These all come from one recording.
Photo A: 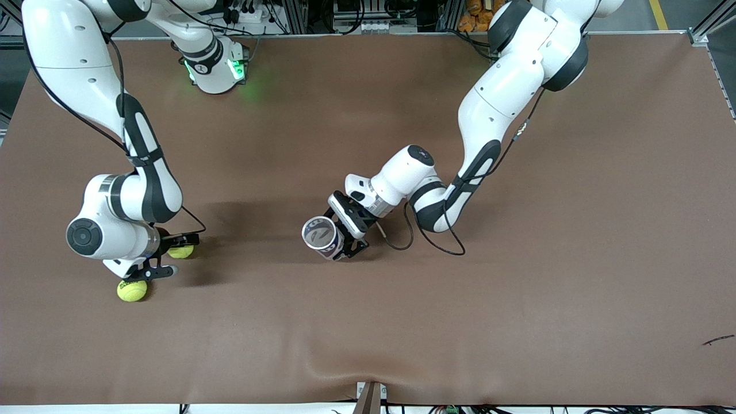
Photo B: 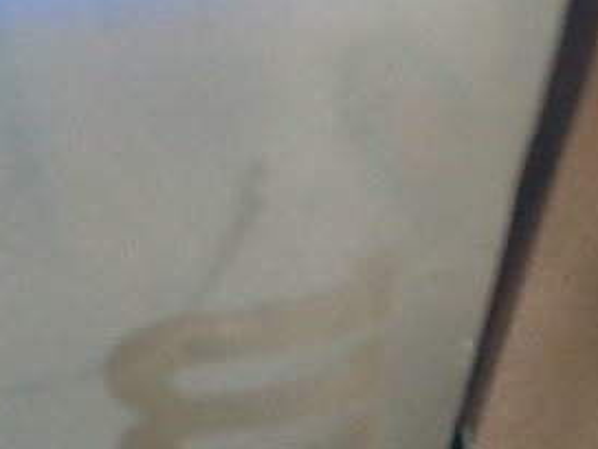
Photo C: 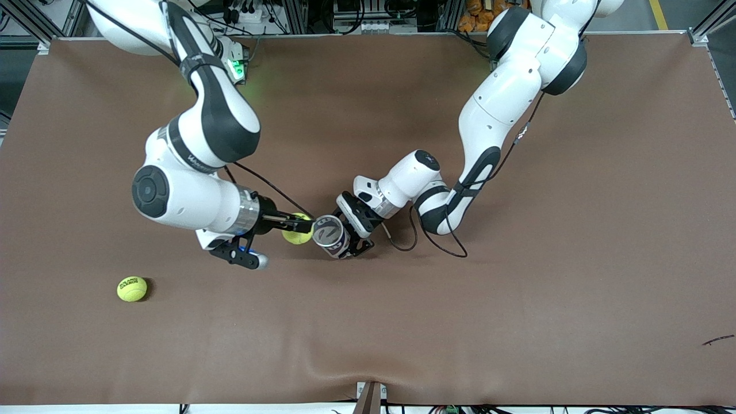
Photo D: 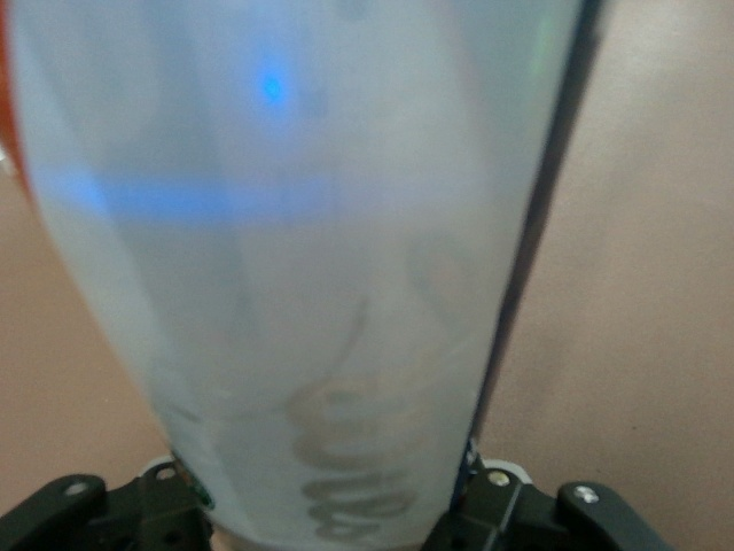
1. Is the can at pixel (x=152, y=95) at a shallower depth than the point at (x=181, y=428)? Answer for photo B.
No
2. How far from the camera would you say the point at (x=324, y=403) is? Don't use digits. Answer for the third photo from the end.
Thirteen centimetres
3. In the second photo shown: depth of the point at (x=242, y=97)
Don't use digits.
Sixteen centimetres
